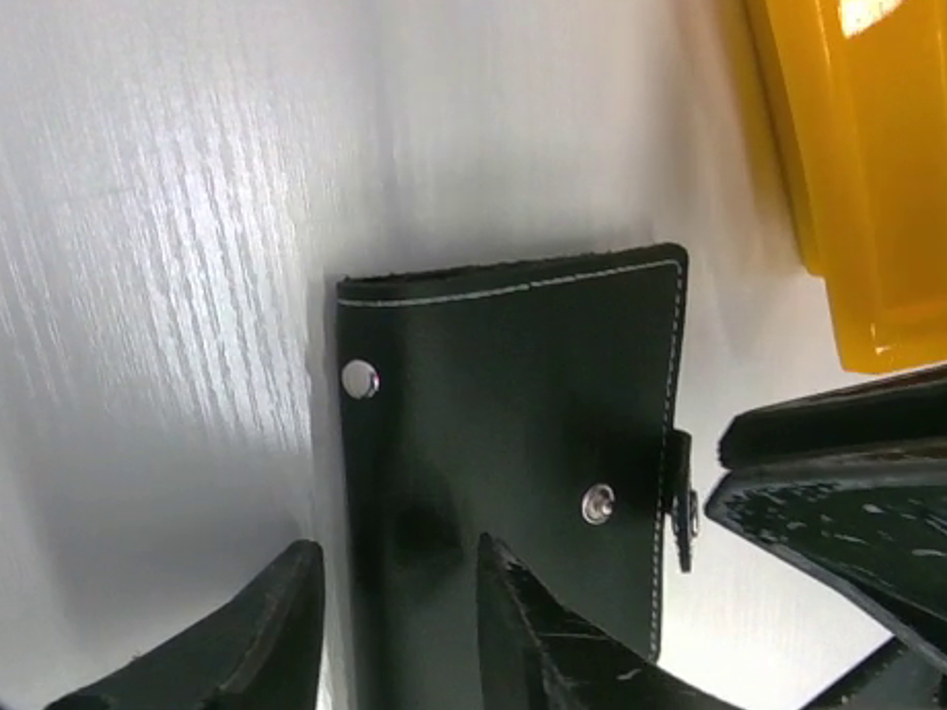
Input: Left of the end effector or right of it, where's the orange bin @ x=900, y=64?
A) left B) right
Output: B) right
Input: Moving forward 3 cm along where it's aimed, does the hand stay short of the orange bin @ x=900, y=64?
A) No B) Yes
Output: B) Yes
